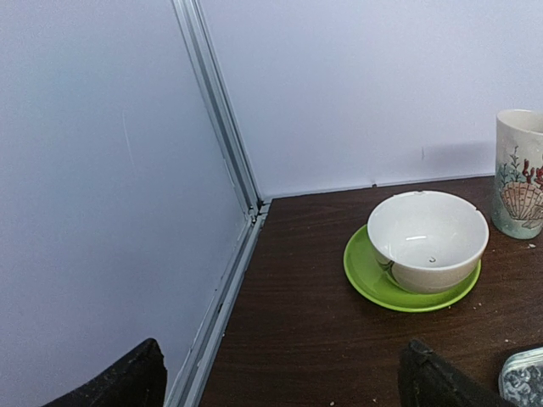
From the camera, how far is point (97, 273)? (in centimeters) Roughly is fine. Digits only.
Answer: 20
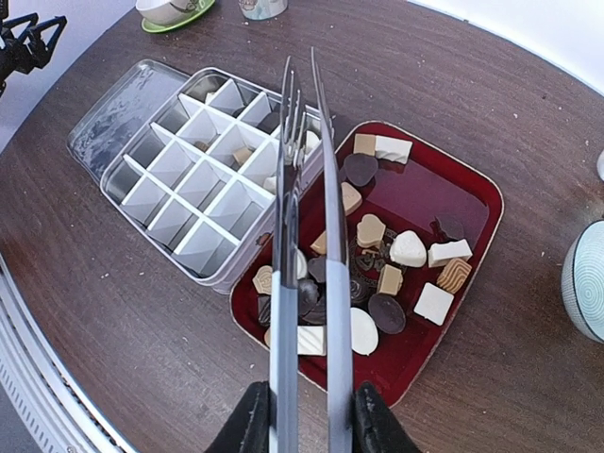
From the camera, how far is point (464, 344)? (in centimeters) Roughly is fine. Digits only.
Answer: 24
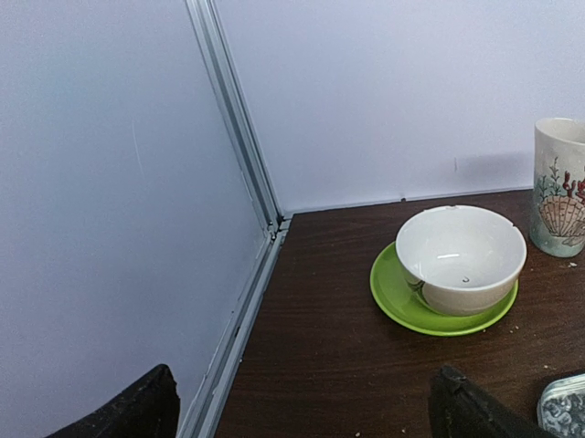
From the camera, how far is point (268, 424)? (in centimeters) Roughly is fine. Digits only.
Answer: 21
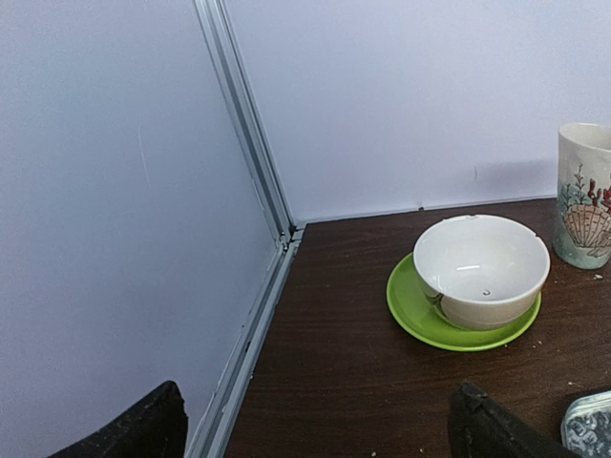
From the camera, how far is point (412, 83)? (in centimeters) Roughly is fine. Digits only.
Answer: 39
